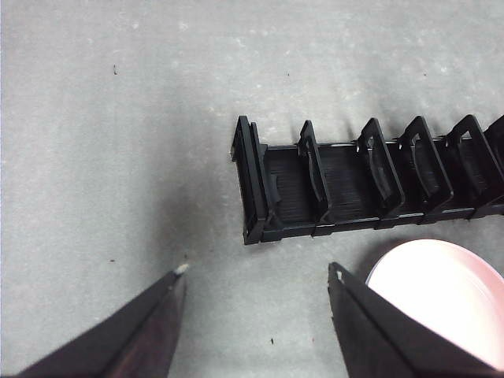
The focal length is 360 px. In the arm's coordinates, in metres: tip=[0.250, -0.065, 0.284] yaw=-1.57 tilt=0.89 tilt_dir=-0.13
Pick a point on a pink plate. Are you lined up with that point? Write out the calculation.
Pink plate: pixel (433, 287)
Where the gripper would land if lowered vertically: (216, 353)
Gap right in the image ≈ 0.249 m
Gap up in the image ≈ 0.072 m
Image right, in the arm's axes = (cos(yaw), sin(yaw)) = (cos(-1.57), sin(-1.57)) = (0.001, -1.000)
Image up, in the arm's axes = (-sin(yaw), cos(yaw)) = (1.000, 0.001)
Move = gap right × image right + gap up × image up = 0.249 × (0.001, -1.000) + 0.072 × (1.000, 0.001) = (0.072, -0.249) m
New position = tip + move = (0.250, -0.065) + (0.072, -0.249) = (0.322, -0.314) m
Distance to move = √(0.072² + (-0.249)²) = 0.259 m
Lined up (within 0.02 m)? 0.259 ≥ 0.02, so no
